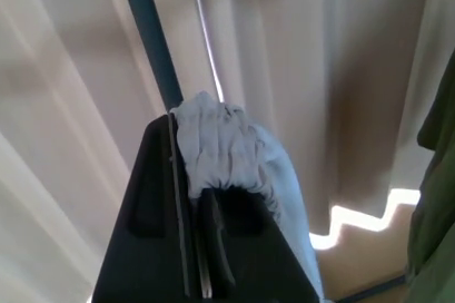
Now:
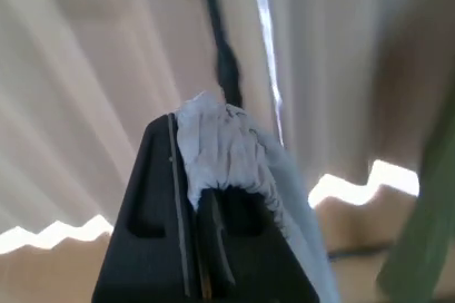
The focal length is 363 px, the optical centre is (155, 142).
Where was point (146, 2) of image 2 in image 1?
[77, 73]
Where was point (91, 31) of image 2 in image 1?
[14, 111]
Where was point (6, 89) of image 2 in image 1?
out of view
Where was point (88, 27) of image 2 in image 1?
[10, 106]
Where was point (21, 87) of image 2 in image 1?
out of view
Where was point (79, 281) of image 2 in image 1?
out of view
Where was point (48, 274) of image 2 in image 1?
out of view
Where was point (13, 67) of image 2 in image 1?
out of view
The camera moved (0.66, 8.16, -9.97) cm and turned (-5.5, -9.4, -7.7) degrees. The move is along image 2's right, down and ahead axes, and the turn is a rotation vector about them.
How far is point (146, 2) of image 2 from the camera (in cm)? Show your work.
In image 1: (77, 73)
Lens distortion: small
Without the rotation = (77, 73) rotated by (5.5, 9.4, 7.7) degrees = (149, 32)
Shift in y = 32 - 2 = 30 px
Pixels from centre = 32 - 142 = -110 px
Depth = (focal length * move down - pixels from centre * move ahead) / shift = (363 * 8.16 - (-110) * (-9.97)) / 30 = (2962.08 - 1096.7) / 30 = 1865.38 / 30 = 62.2 cm
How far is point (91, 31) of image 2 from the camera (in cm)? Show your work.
In image 1: (14, 111)
Lens distortion: small
Without the rotation = (14, 111) rotated by (5.5, 9.4, 7.7) degrees = (85, 64)
Shift in y = 64 - 31 = 33 px
Pixels from centre = 64 - 142 = -78 px
Depth = (focal length * move down - pixels from centre * move ahead) / shift = (363 * 8.16 - (-78) * (-9.97)) / 33 = (2962.08 - 777.66) / 33 = 2184.42 / 33 = 66.2 cm
